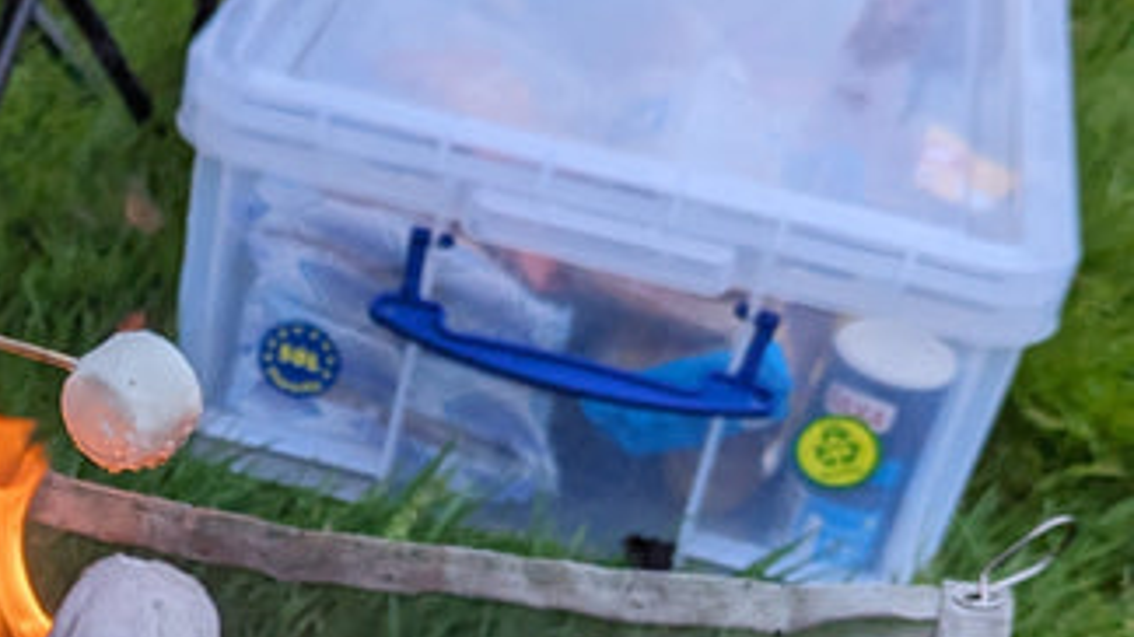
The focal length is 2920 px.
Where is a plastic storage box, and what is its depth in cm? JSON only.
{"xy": [638, 162], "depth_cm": 118.6}
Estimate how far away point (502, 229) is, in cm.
120.5
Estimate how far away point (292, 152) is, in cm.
121.4
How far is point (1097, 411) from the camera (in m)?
1.363
